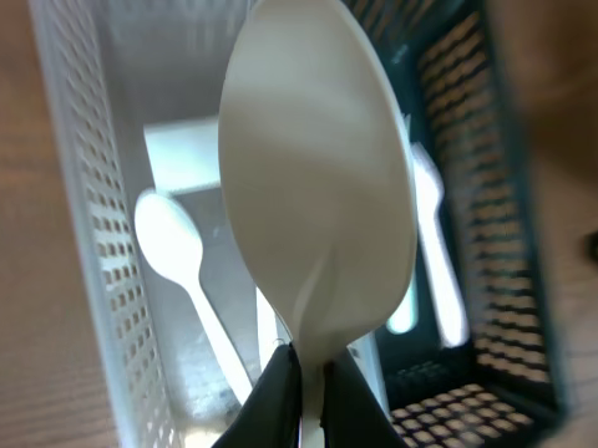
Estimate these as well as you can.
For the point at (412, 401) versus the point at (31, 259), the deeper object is the point at (412, 401).
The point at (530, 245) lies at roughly 25 cm from the camera.
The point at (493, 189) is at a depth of 27 cm.
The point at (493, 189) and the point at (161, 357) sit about 25 cm from each other.
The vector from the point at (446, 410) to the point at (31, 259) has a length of 29 cm.
